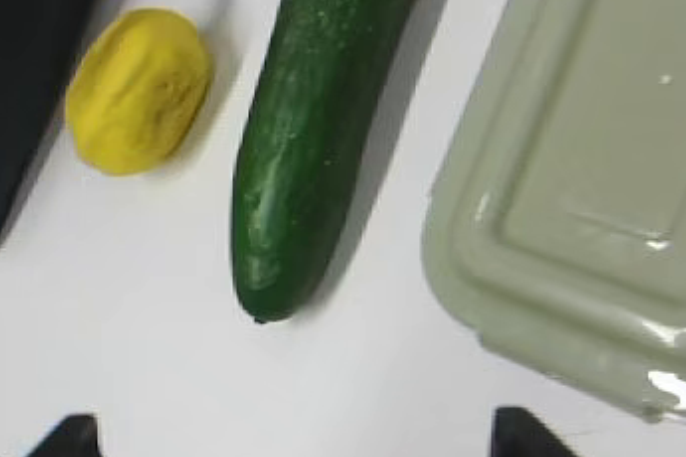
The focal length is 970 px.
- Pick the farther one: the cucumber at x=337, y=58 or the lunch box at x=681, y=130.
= cucumber
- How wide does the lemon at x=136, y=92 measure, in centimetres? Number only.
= 5.0
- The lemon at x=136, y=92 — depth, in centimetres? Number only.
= 37.4
